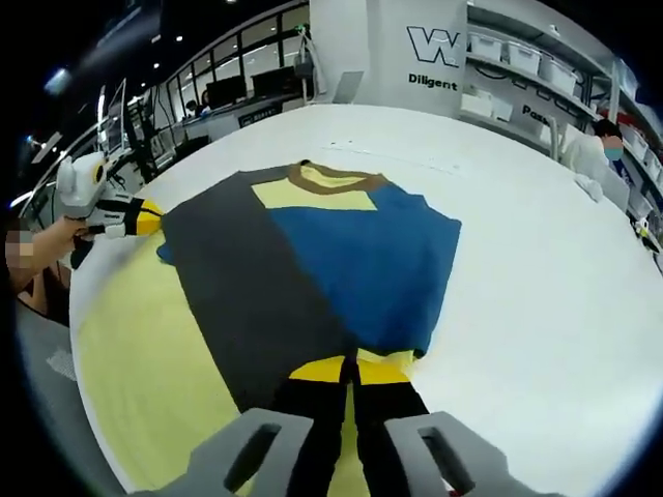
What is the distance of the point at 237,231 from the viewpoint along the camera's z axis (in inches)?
8.03

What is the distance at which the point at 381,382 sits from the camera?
0.08m

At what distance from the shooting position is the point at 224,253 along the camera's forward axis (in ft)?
0.61

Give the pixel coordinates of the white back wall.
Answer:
(435,52)

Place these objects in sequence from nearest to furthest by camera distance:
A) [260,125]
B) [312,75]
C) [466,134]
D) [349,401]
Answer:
[349,401] < [466,134] < [260,125] < [312,75]

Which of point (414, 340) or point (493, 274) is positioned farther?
point (493, 274)

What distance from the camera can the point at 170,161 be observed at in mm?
2494

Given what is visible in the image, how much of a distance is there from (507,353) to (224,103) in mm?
3061

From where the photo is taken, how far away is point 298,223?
0.21m

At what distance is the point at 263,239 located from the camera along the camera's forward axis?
0.633ft

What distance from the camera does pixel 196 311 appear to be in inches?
5.69

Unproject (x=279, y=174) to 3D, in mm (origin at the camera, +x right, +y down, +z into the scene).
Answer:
(-92, -122, 289)

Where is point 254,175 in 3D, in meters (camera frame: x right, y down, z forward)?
(-0.136, -0.129, 0.299)

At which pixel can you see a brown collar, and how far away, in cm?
[327,188], 24.8 cm

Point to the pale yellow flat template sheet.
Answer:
(135,352)

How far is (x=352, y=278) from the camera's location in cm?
16.0

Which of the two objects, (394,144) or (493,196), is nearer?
(493,196)

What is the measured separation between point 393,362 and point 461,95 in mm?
1971

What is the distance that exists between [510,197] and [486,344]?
9.96 inches

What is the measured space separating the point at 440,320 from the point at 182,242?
10.33 inches
